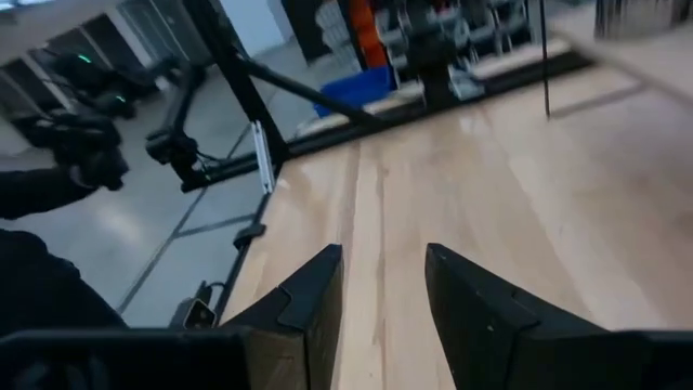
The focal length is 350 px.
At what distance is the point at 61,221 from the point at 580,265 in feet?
15.680

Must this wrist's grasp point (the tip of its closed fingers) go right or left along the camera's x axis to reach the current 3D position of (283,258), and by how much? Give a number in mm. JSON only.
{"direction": "left", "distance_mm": 108}

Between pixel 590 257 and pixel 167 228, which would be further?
pixel 167 228

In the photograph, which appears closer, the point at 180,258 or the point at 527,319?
the point at 527,319

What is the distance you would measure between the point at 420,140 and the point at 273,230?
309 mm

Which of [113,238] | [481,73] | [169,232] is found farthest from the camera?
[113,238]

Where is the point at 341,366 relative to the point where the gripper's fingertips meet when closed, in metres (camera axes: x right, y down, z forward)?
(-0.017, 0.152, 0.244)

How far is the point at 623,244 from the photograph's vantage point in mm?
343

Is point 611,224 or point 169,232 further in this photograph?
point 169,232

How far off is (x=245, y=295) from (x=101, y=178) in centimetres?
33.6

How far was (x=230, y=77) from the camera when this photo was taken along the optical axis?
0.677 meters

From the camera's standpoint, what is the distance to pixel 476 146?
56.2 centimetres

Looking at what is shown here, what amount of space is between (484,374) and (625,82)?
0.669 metres

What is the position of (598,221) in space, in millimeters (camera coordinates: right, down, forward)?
(268, 25, 372)

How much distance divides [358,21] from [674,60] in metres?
2.490

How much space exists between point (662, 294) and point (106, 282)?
290.4cm

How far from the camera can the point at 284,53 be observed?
514.9 cm

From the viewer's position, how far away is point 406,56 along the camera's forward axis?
0.641m

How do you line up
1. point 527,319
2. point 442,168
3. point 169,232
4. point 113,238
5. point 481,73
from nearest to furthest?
1. point 527,319
2. point 442,168
3. point 481,73
4. point 169,232
5. point 113,238

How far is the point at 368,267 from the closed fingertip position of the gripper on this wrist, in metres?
0.344

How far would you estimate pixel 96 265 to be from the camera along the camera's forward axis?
2648 millimetres

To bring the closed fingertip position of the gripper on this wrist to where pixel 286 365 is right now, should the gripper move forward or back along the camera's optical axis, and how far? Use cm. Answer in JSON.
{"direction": "back", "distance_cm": 6.2}

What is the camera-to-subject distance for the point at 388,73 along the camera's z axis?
7.852 ft

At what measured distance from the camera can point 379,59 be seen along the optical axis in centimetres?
261.6

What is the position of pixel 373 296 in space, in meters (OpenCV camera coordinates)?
(0.029, 0.113, 0.407)

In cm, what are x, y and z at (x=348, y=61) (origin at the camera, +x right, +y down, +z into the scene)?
(-0.1, -110.8, 282.6)

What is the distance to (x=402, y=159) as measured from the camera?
24.16 inches
